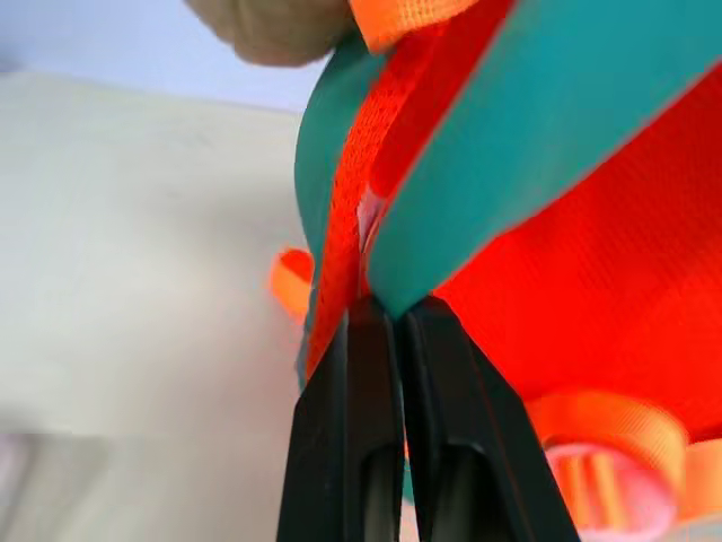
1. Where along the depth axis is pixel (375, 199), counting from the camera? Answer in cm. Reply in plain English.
Pixel (375, 199) has a depth from the camera of 9.7 centimeters.
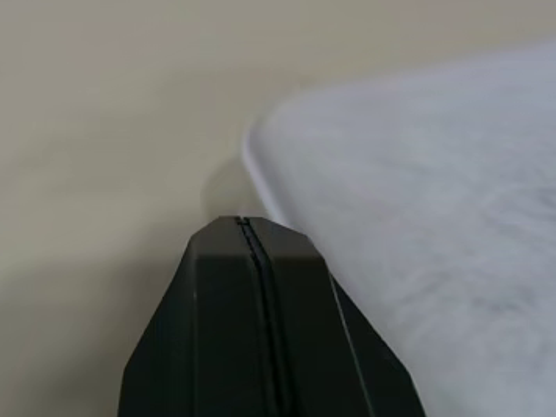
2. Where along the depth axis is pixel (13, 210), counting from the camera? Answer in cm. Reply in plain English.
Pixel (13, 210) has a depth from the camera of 14.1 centimeters.
